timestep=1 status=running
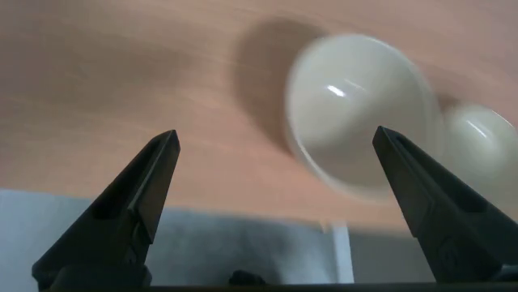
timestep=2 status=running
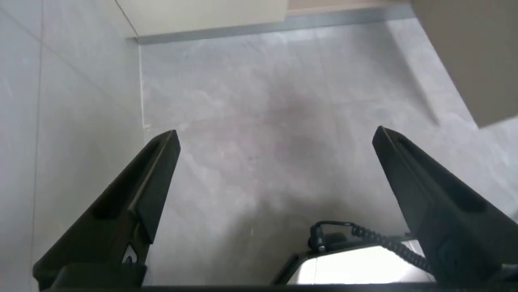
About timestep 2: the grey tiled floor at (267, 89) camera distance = 804 mm
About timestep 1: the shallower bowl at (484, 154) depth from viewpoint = 342 mm
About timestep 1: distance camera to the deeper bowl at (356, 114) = 297 mm
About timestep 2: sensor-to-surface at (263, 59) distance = 827 mm
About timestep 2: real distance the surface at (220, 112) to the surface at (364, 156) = 441 mm
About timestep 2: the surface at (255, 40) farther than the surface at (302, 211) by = 118 mm
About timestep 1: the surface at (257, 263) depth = 1012 mm
